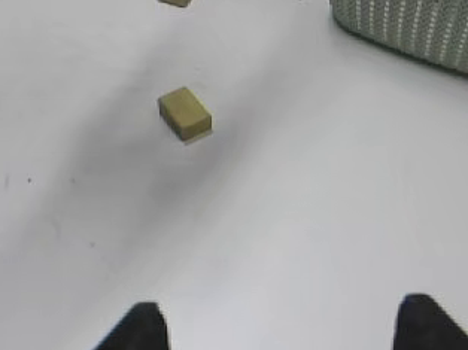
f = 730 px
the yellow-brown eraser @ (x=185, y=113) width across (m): 0.024
